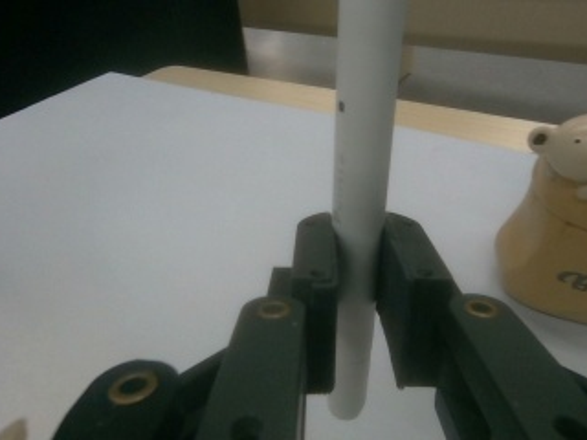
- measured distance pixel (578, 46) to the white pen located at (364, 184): 151.5 centimeters
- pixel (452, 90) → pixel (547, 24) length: 67.0 centimeters
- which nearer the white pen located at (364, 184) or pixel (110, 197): The white pen located at (364, 184)
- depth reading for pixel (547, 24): 119.9 centimeters
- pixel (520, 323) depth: 6.3 centimeters
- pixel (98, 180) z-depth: 34.9 centimeters
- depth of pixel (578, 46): 119.0 centimeters
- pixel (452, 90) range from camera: 186.8 centimeters
